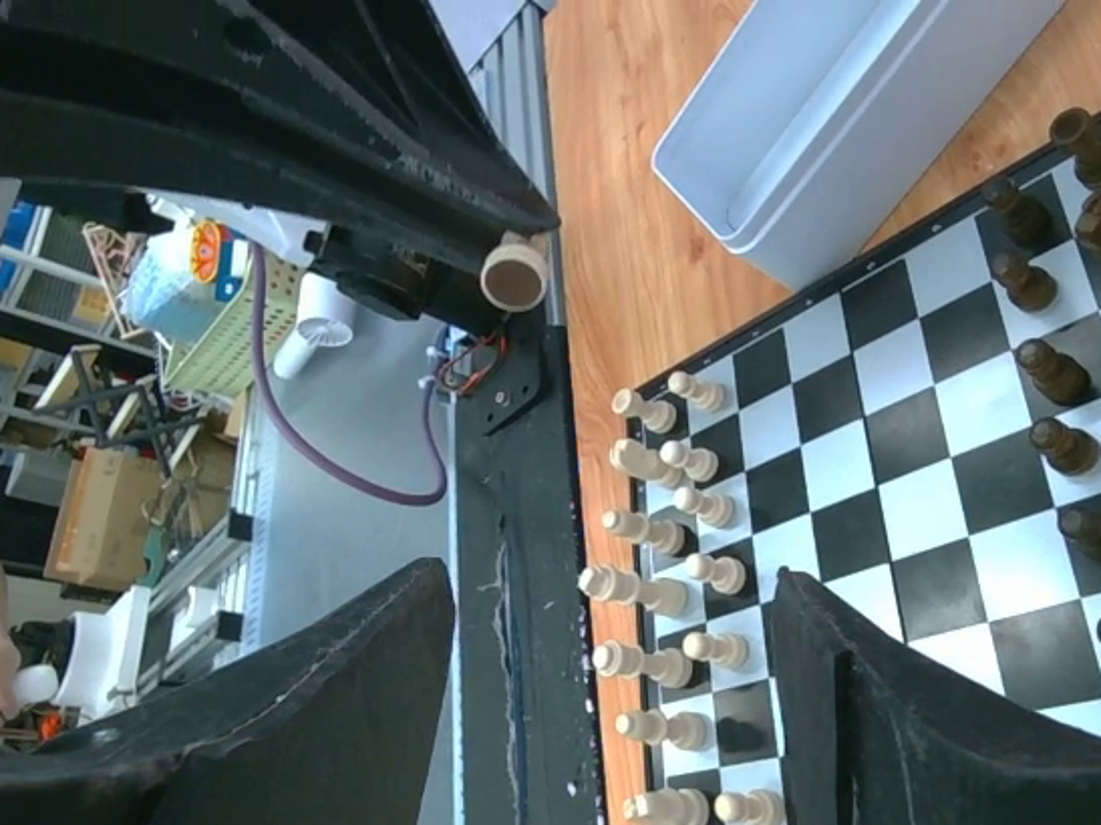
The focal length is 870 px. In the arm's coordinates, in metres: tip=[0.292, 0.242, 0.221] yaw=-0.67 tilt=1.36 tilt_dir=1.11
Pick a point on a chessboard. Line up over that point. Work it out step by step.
Chessboard: pixel (856, 471)
Spot straight below the gripper: (1039, 699)
Gap right in the image ≈ -0.059 m
Gap up in the image ≈ 0.096 m
Image right, in the arm's axes = (cos(yaw), sin(yaw)) = (cos(-0.67), sin(-0.67)) = (0.784, -0.621)
Image up, in the arm's axes = (-sin(yaw), cos(yaw)) = (0.621, 0.784)
Move = gap right * image right + gap up * image up = -0.059 * (0.784, -0.621) + 0.096 * (0.621, 0.784) = (0.013, 0.112) m
New position = tip + move = (0.292, 0.242) + (0.013, 0.112) = (0.305, 0.354) m
Length of the move = sqrt(0.013^2 + 0.112^2) = 0.113 m
Already lined up (within 0.02 m)? 0.113 >= 0.02, so no
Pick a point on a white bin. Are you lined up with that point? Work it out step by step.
White bin: pixel (844, 109)
Spot straight below the gripper: (1039, 699)
Gap right in the image ≈ -0.021 m
Gap up in the image ≈ 0.231 m
Image right, in the arm's axes = (cos(yaw), sin(yaw)) = (cos(-0.67), sin(-0.67)) = (0.784, -0.621)
Image up, in the arm's axes = (-sin(yaw), cos(yaw)) = (0.621, 0.784)
Move = gap right * image right + gap up * image up = -0.021 * (0.784, -0.621) + 0.231 * (0.621, 0.784) = (0.127, 0.194) m
New position = tip + move = (0.292, 0.242) + (0.127, 0.194) = (0.419, 0.436) m
Length of the move = sqrt(0.127^2 + 0.194^2) = 0.232 m
Lined up (within 0.02 m)? 0.232 >= 0.02, so no
